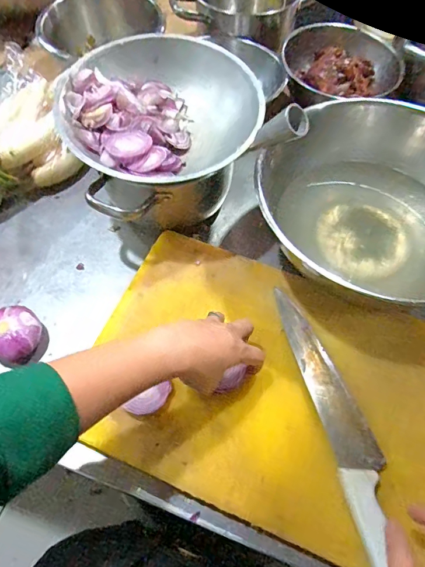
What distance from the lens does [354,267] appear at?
0.573m

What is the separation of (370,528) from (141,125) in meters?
0.531

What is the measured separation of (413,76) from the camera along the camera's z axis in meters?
0.779

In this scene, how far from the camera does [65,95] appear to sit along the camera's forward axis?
53.4 cm

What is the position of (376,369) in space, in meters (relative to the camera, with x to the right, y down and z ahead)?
(0.204, 0.106, 0.503)

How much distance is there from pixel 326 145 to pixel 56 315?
1.481 feet

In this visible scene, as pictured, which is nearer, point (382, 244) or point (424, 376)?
point (424, 376)

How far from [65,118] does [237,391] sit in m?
0.411

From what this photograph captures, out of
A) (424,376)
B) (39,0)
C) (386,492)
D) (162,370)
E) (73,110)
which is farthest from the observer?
(39,0)

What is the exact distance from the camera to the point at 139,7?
77.5 centimetres

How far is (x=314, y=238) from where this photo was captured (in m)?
0.591

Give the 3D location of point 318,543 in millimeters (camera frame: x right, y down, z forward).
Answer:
(103, 252, 392)

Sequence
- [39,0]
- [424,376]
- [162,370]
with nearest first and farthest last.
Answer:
[162,370] < [424,376] < [39,0]

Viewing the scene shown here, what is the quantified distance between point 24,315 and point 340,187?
0.489 meters

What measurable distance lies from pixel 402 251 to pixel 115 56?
0.501 meters

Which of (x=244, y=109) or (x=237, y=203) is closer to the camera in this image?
(x=244, y=109)

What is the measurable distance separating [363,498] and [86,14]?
37.26 inches

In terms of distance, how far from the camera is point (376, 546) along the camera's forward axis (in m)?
0.370

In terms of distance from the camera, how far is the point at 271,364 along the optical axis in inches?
19.65

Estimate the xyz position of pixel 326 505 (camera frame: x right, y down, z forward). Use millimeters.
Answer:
(114, 223, 408)

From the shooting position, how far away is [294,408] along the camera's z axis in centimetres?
46.8

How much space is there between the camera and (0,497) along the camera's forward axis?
0.283 meters

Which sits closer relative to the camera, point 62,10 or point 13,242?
point 13,242
